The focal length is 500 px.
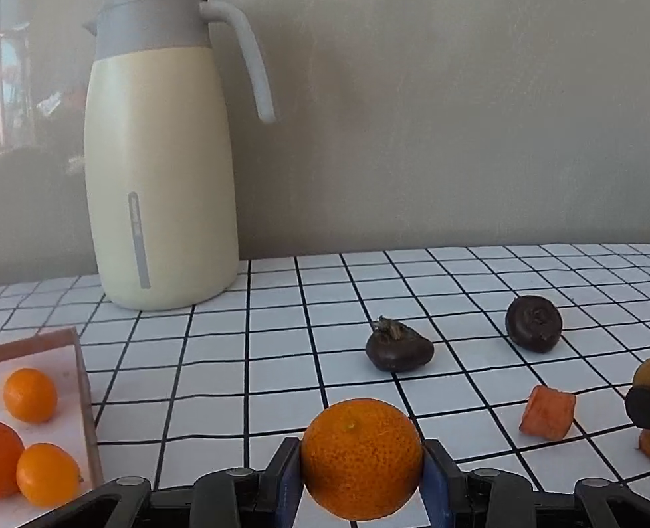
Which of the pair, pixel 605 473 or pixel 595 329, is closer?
pixel 605 473

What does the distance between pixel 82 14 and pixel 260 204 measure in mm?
299

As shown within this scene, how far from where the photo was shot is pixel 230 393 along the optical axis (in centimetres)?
30.0

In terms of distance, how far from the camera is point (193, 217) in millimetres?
398

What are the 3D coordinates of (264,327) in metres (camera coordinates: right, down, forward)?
(-0.047, 0.049, 0.381)

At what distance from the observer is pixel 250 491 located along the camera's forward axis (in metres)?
0.10

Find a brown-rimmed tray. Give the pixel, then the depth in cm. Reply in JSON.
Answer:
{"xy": [79, 376], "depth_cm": 24.0}

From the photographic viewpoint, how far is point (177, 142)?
37.6cm

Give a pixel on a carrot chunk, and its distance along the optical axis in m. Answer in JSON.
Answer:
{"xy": [548, 412], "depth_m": 0.236}

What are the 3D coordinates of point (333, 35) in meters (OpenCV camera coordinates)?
(0.005, -0.241, 0.485)

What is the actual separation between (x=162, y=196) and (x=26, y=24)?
0.31 m

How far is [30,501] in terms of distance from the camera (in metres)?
0.19

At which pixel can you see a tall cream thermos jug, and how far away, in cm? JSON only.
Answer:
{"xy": [163, 159], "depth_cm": 37.4}

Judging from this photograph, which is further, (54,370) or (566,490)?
(54,370)

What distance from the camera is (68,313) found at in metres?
0.41

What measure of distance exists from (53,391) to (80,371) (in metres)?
0.04

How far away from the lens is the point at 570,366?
1.033 ft

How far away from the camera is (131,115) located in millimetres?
359

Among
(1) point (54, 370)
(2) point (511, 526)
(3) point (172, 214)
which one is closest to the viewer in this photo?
(2) point (511, 526)

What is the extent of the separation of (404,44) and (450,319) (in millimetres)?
302
